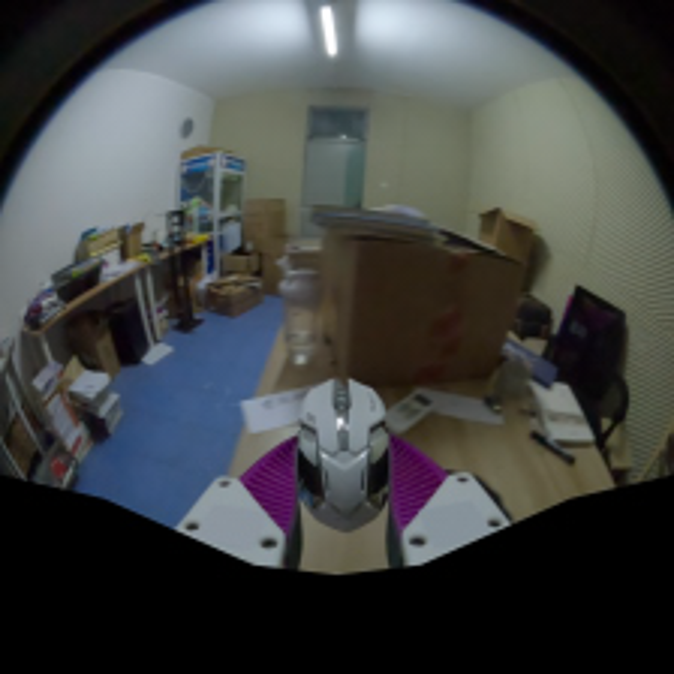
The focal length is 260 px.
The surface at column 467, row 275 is two hundred sixty-three millimetres above the table.
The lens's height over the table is three hundred sixty-one millimetres.
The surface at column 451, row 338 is one hundred twenty-three millimetres above the table.
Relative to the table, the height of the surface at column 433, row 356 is seventy-eight millimetres.
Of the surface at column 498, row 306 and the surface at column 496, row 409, the surface at column 498, row 306 is higher.
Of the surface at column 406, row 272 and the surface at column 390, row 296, the surface at column 390, row 296 is lower.
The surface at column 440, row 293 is two hundred twenty-one millimetres above the table.
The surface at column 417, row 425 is zero millimetres above the table.
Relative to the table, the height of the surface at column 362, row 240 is three hundred five millimetres.
